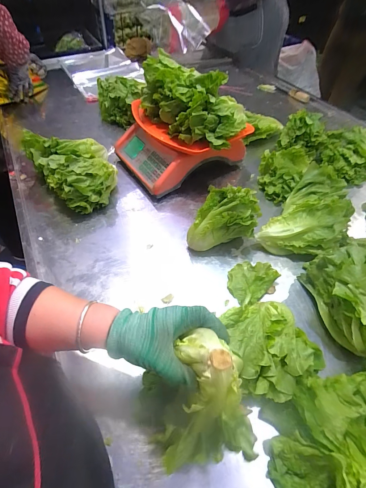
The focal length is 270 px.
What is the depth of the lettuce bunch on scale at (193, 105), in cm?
63.3
